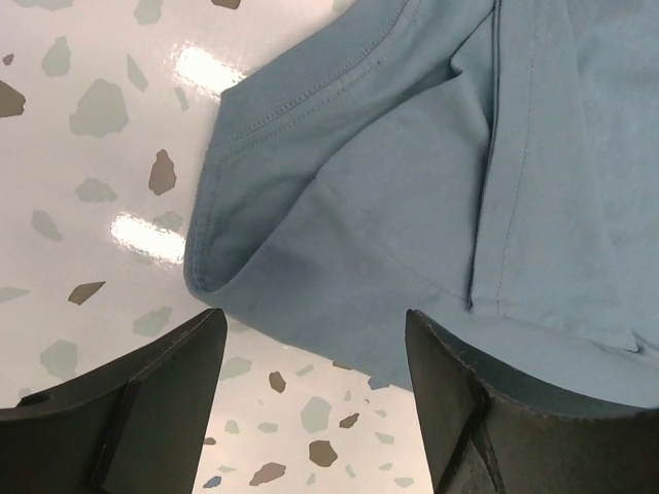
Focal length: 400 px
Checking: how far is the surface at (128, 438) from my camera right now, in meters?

0.077

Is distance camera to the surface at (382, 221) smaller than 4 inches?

No

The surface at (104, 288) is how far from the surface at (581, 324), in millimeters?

282

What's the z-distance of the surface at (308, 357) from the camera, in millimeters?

226

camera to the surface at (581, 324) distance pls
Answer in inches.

10.2

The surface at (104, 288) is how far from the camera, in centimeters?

19.4

